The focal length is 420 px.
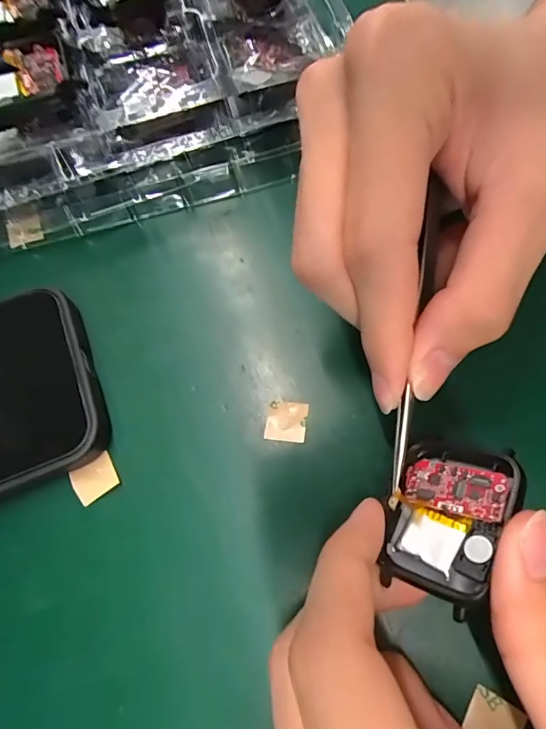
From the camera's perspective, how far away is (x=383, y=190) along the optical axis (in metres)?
0.11

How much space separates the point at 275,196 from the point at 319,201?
9.3 centimetres

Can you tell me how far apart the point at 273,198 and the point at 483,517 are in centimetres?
16.9

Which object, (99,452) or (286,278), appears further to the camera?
(286,278)

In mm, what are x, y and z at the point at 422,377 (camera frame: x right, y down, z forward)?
(46, 5, 122)

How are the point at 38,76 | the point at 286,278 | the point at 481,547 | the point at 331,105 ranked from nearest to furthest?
the point at 481,547
the point at 331,105
the point at 38,76
the point at 286,278

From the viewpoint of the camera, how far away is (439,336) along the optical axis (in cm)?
11.7

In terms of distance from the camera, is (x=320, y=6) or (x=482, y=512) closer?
(x=482, y=512)

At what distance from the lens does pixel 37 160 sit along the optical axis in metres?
0.19

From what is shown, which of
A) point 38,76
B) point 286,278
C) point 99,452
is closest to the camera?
point 99,452

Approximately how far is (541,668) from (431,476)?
5.5 centimetres

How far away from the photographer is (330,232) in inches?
4.78

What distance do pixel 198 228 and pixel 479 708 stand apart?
220mm

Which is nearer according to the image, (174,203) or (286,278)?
(174,203)

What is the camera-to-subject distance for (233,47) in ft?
0.66

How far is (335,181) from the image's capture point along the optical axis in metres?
0.12

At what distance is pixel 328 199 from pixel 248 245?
108 millimetres

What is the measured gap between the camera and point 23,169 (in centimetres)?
19.0

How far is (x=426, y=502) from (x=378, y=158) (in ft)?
0.32

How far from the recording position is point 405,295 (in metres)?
0.11

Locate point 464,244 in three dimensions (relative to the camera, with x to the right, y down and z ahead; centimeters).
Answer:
(5.8, -3.6, 12.2)

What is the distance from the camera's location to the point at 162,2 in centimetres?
20.0

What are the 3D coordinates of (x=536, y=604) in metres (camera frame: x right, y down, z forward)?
(0.060, 0.055, 0.084)
